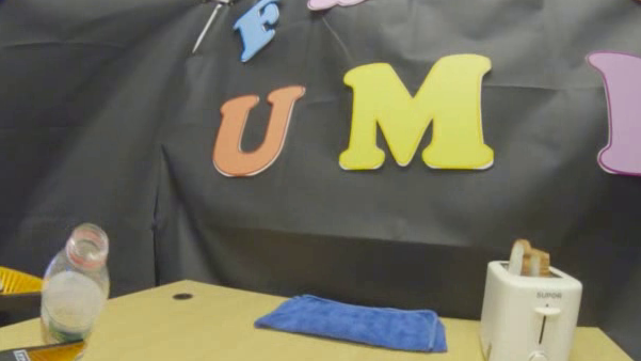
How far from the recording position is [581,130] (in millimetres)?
505

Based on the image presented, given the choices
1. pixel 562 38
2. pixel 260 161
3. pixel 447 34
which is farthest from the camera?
pixel 260 161

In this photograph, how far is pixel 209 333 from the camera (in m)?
0.563

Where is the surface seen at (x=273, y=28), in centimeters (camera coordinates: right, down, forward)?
(-20.3, -65.3, 115.2)

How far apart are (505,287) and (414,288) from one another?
1.004ft

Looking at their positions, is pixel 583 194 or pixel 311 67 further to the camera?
pixel 311 67

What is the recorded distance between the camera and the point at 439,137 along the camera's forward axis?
0.700 m

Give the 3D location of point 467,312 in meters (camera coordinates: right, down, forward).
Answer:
(0.303, 0.303, 0.606)

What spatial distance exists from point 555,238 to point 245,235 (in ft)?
2.545

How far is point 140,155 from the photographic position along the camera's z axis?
1.182 meters

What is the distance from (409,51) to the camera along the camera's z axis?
0.796 m

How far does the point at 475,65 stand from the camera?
2.234ft

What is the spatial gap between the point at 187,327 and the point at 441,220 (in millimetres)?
579

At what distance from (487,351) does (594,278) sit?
0.301 meters

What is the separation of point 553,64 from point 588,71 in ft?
0.260

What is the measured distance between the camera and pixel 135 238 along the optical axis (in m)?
1.115

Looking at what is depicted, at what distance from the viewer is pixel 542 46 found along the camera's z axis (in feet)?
1.948

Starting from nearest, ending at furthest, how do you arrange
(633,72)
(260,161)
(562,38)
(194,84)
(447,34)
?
(633,72), (562,38), (447,34), (260,161), (194,84)

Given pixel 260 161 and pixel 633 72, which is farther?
pixel 260 161

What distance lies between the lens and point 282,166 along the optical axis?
934 mm

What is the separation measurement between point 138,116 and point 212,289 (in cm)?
82.8

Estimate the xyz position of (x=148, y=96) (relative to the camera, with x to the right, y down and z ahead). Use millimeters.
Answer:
(-708, -428, 1232)

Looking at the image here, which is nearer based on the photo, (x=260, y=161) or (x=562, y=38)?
(x=562, y=38)
